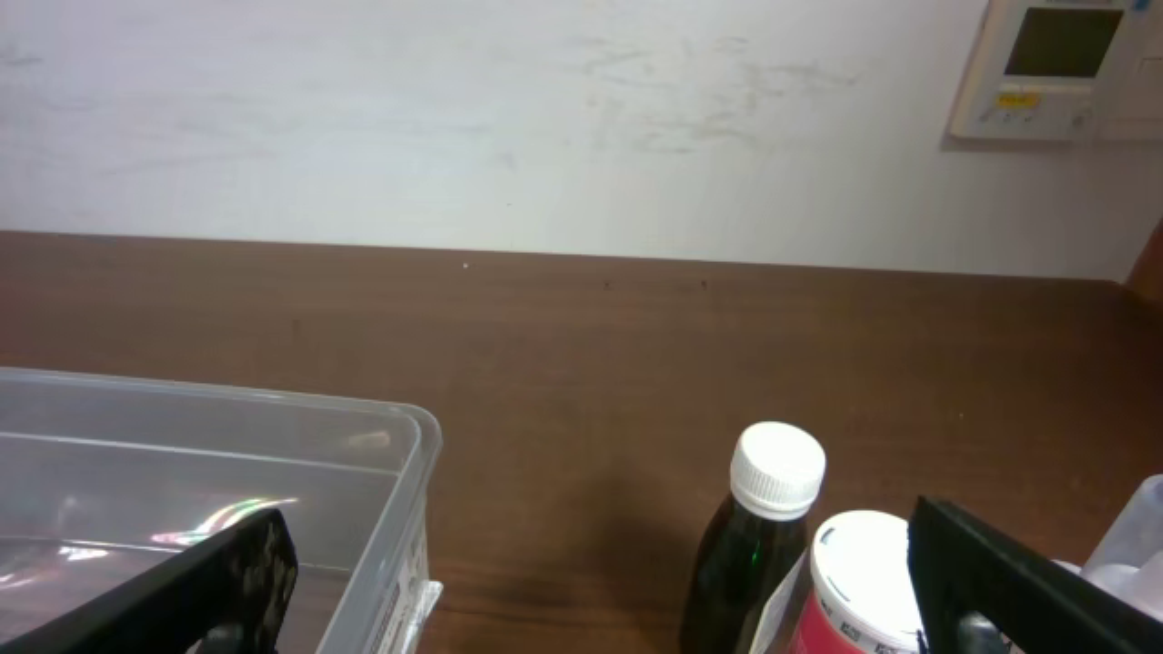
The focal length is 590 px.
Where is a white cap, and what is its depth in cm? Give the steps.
Location: (776, 464)
Edges: (761, 517), (792, 425)
Span in pixels = √((792 - 761)² + (517 - 425)²) = 97 px
True span ≈ 3.4 cm
Distance = focal length · true span / span in pixels = 590 · 3.4 / 97 = 20.7 cm
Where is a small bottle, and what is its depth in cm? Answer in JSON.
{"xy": [753, 544], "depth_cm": 20.5}
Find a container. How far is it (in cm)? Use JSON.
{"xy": [142, 460], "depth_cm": 24.9}
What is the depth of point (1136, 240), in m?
0.618
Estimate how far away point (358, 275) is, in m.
0.567
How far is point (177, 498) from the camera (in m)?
0.259
